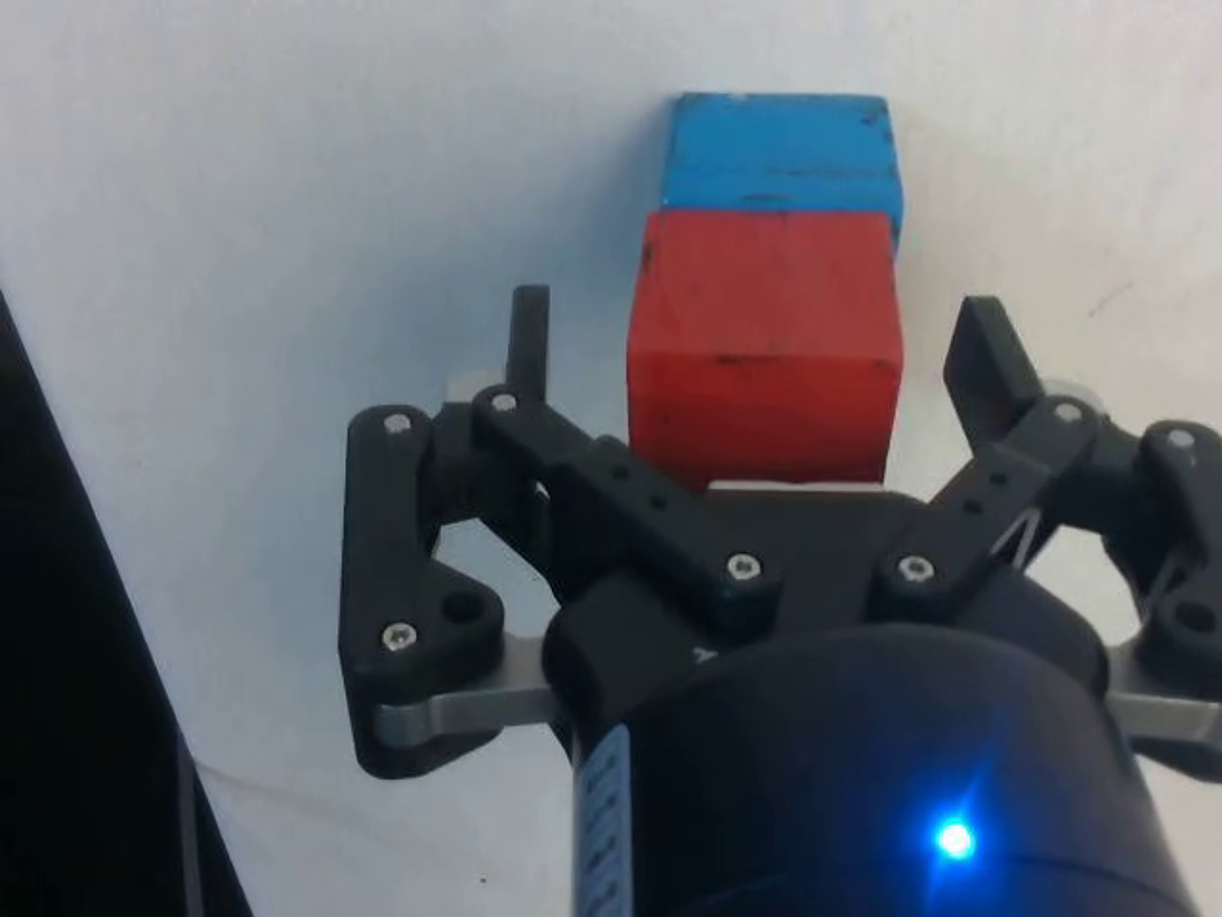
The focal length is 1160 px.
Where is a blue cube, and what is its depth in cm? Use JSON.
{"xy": [774, 153], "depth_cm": 25.1}
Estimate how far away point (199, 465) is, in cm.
37.4
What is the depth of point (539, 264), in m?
0.310
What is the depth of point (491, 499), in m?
0.183
